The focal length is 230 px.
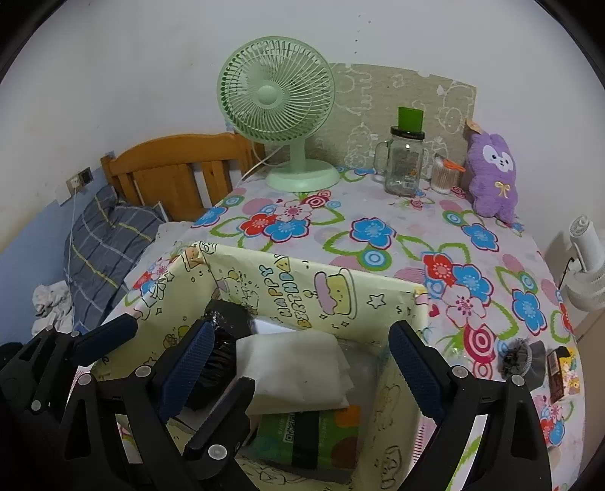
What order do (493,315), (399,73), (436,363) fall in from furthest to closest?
(399,73) → (493,315) → (436,363)

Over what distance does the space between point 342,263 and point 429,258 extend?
5.17 inches

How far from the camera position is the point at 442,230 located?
1.149 ft

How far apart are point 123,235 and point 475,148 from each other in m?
1.130

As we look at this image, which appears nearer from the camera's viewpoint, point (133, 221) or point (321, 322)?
point (321, 322)

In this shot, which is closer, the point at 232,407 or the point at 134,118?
the point at 232,407

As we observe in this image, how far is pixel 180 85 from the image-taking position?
52.2cm

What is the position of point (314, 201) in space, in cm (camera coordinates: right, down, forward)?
(2.6, -11.0, 44.1)

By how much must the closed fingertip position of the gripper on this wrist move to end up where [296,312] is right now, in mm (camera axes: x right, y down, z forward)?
(-4, 10, 67)

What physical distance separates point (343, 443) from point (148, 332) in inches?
6.53

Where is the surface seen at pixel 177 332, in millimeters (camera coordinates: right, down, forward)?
(-107, 65, 176)

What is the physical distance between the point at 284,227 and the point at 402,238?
0.191 meters

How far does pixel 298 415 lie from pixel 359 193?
16.56 inches

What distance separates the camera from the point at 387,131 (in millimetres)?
487

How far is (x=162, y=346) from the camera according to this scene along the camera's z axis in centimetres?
15.8

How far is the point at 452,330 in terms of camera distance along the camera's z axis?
0.700 feet

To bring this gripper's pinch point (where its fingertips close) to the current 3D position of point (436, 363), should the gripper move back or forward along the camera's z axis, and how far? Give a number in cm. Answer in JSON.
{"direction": "back", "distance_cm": 5.7}

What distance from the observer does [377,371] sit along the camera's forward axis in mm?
183

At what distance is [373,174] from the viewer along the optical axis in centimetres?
54.0

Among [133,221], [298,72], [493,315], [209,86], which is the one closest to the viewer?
[493,315]

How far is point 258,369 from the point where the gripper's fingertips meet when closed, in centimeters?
5.9

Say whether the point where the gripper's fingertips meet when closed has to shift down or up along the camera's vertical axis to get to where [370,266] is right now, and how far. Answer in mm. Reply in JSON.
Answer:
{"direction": "up", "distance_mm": 27}

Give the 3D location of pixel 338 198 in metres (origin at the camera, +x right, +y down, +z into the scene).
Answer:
(0.076, -0.120, 0.448)

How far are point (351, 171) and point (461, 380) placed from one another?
22.23 inches

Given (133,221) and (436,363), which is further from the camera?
(133,221)

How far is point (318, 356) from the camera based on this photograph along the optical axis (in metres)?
0.164

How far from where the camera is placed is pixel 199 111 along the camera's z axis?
57.6 centimetres
